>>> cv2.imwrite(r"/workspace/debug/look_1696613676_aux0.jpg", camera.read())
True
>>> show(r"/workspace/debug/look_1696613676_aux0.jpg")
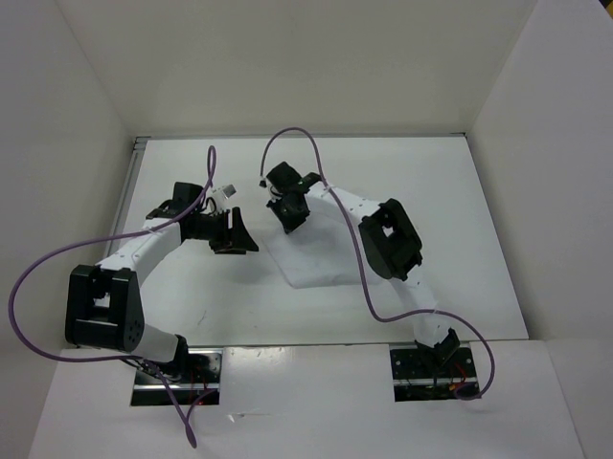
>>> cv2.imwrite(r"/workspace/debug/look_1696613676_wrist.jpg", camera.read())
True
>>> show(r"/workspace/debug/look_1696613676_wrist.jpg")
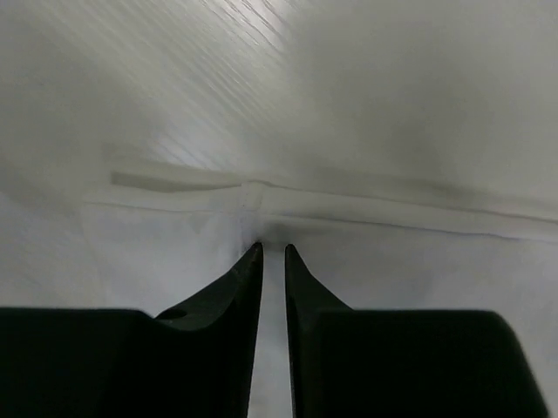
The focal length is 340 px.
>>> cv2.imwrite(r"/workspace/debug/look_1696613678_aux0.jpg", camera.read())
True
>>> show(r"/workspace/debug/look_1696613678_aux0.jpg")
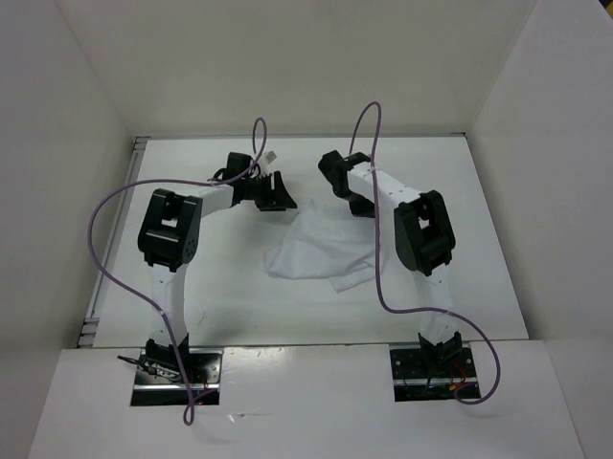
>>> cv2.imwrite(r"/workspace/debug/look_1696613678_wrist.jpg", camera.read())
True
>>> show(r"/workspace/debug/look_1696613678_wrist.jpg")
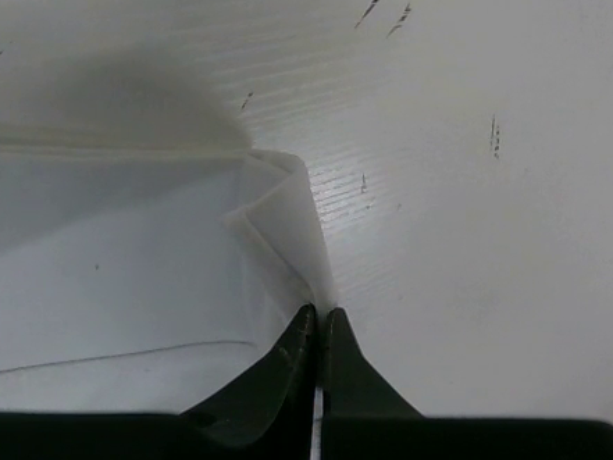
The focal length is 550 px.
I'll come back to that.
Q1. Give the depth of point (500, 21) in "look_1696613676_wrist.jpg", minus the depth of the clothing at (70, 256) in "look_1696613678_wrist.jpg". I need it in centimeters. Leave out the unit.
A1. -6.2

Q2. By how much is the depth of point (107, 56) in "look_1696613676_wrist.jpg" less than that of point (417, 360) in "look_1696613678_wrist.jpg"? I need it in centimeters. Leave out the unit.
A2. 14.9

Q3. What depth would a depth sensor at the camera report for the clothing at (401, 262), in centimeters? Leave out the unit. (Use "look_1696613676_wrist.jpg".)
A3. 15.3

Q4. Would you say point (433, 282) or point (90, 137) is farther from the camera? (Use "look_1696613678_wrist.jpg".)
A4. point (433, 282)

